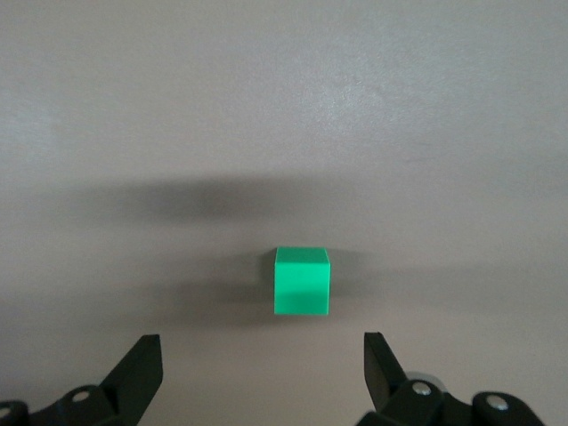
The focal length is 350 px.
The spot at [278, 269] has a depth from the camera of 0.22 metres.
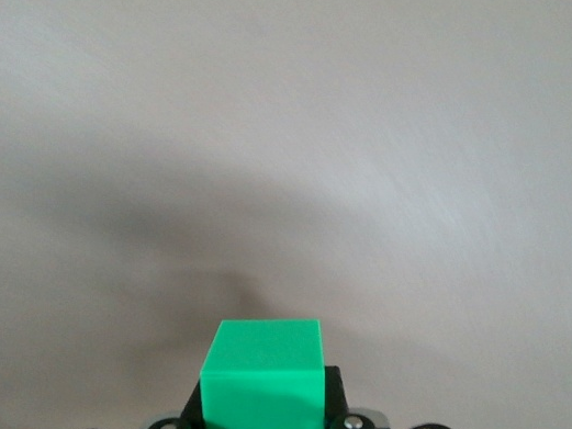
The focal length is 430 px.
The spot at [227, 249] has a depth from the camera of 0.22 metres.
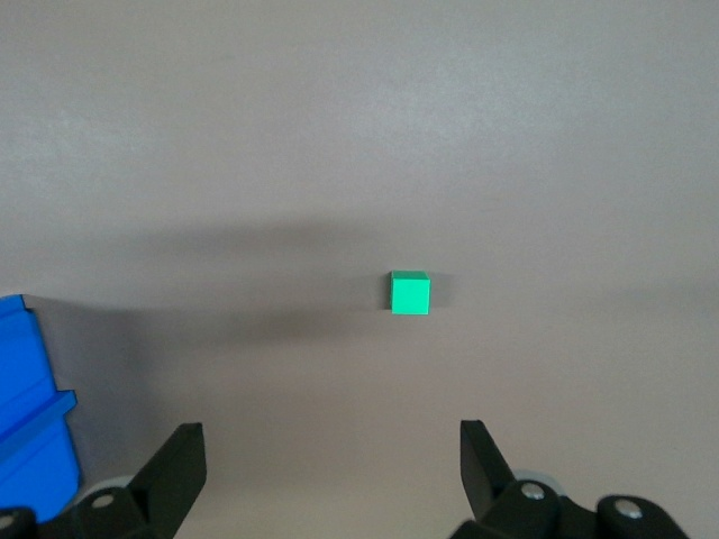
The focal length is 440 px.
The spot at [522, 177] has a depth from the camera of 0.41 metres.
